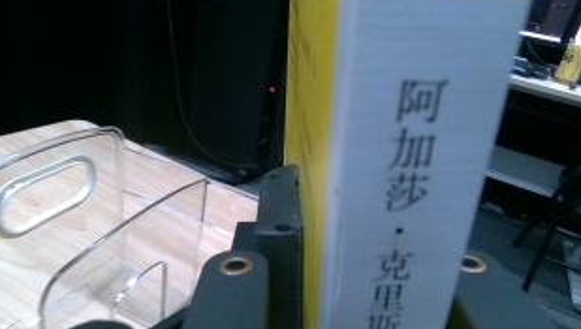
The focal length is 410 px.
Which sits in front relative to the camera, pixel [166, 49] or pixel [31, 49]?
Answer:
pixel [31, 49]
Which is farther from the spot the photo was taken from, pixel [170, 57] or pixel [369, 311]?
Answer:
pixel [170, 57]
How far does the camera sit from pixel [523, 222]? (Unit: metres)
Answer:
about 2.00 m
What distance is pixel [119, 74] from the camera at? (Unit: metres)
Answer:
about 1.46 m
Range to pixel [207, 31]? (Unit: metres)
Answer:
about 1.52 m
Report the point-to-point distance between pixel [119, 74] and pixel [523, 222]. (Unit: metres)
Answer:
about 1.95 m
